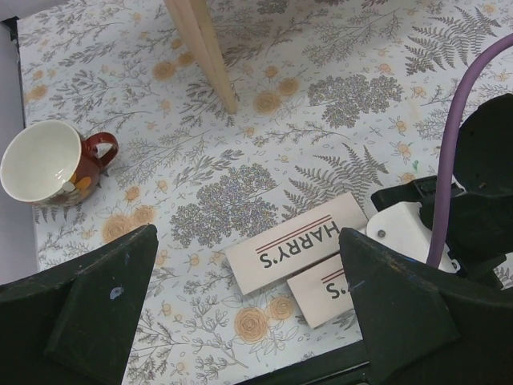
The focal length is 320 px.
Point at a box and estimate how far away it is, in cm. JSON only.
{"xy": [305, 240], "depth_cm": 36.0}
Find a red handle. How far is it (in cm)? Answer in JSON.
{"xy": [100, 138], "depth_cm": 39.6}
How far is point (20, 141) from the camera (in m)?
0.405
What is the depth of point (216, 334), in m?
0.374
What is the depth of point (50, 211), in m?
0.457
